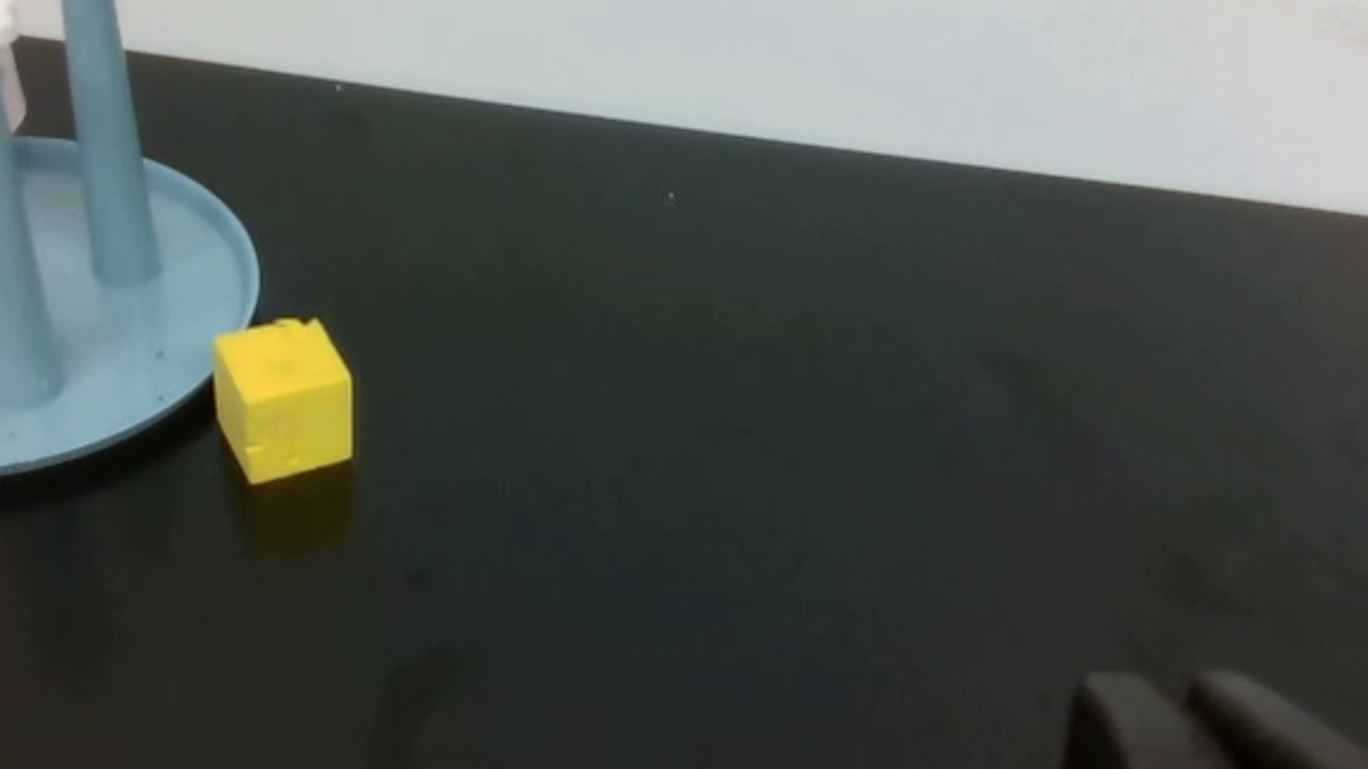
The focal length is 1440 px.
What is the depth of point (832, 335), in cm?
41.4
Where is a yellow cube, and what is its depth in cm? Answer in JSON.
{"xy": [282, 378], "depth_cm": 33.8}
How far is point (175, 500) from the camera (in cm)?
33.7
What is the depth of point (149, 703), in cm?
29.3
